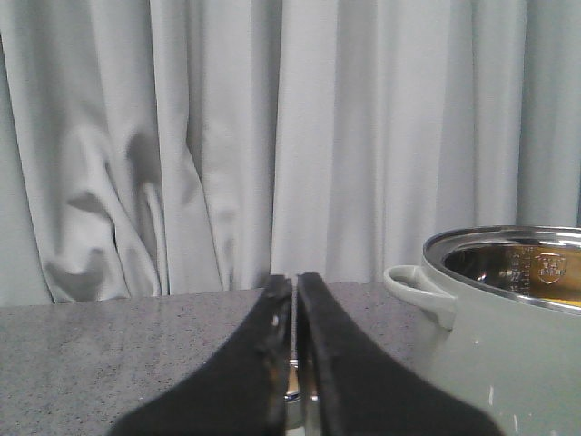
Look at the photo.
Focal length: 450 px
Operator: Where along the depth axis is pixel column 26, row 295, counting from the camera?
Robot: 63.5 centimeters
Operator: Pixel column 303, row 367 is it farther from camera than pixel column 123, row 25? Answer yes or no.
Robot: No
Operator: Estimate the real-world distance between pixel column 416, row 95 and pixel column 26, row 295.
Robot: 62.9 centimeters
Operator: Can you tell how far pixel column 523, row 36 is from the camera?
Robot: 68.3 centimeters
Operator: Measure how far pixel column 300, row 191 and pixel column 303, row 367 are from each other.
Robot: 57.4 centimeters
